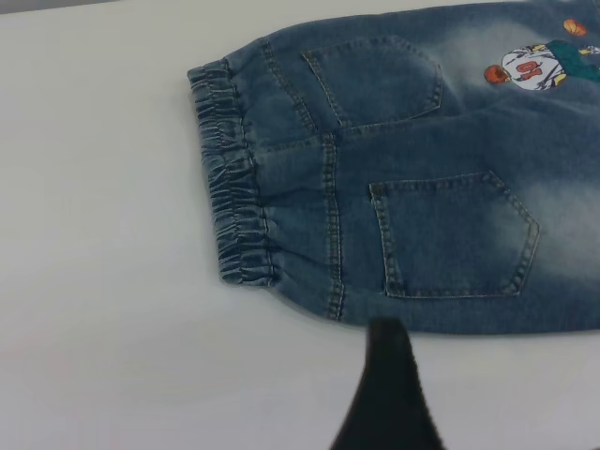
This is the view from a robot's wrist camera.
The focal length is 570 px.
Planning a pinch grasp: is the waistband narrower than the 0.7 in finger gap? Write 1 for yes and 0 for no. 0
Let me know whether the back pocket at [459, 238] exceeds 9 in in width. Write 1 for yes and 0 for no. 0
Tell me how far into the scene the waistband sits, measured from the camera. approximately 19.6 in
